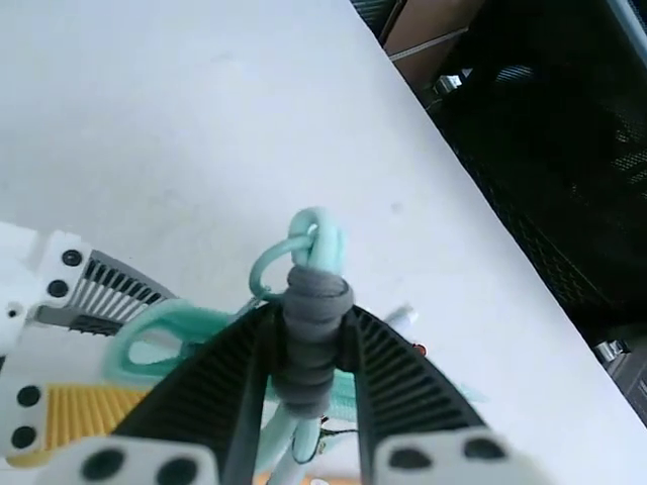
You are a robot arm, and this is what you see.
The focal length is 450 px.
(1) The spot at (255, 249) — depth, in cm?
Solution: 38.5 cm.
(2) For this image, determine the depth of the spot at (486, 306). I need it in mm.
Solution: 471 mm.
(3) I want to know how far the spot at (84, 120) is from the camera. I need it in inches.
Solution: 14.3 in.
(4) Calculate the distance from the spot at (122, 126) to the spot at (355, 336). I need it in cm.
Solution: 33.2 cm.
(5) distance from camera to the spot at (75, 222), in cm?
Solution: 33.3 cm.
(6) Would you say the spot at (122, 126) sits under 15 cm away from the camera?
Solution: No.
